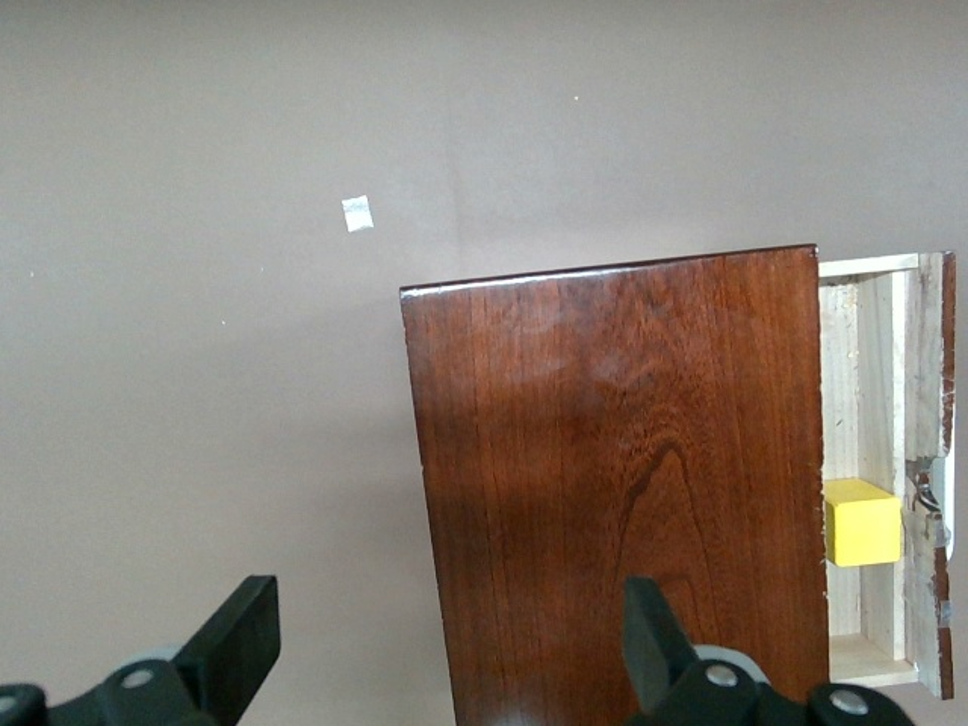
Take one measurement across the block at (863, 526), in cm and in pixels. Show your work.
Actual size ≈ 6.4 cm
Edges: (862, 479), (865, 564)
Size in the image = √((865 − 862)² + (564 − 479)²) = 85 px
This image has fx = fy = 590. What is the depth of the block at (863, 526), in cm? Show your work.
Depth = focal length × actual size / size in the image = 590 × 6.4 / 85 = 44.4 cm
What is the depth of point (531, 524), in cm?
37.6
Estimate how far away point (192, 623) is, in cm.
60.2
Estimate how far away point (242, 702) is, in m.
0.13
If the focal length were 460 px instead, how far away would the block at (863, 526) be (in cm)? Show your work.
Depth = focal length × actual size / size in the image = 460 × 6.4 / 85 = 34.6 cm
